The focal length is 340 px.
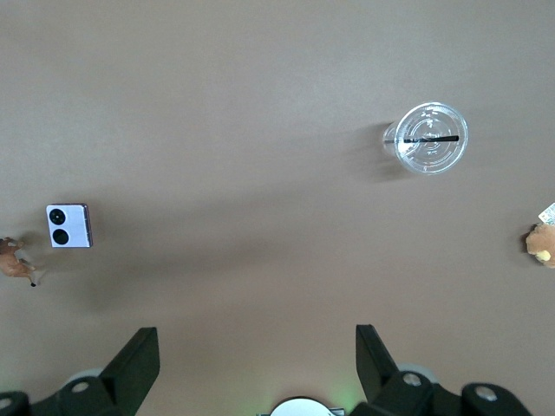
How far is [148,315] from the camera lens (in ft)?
2.235

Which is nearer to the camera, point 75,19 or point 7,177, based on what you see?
point 75,19

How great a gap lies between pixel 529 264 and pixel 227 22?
0.697 metres

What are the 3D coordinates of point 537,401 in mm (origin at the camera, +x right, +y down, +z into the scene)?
(525, 392, 680)

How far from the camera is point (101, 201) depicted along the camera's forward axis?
63.5cm

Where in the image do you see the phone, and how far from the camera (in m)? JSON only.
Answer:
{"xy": [68, 225], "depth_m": 0.633}

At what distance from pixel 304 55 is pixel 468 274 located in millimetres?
502

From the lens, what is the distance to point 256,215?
62.6cm

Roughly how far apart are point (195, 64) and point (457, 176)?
0.500 metres

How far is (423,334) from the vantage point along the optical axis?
26.03 inches

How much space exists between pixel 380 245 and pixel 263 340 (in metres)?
0.302

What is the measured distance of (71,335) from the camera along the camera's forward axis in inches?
27.57

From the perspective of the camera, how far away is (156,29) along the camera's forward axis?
0.567 m

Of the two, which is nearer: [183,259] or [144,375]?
[144,375]

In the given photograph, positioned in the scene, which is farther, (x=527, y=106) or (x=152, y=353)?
(x=527, y=106)

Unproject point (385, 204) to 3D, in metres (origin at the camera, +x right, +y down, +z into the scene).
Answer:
(0.193, -0.008, 0.612)

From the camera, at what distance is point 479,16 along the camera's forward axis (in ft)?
1.766

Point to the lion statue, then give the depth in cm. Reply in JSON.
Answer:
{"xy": [16, 261], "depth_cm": 63.7}

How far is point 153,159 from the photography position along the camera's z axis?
0.613 meters
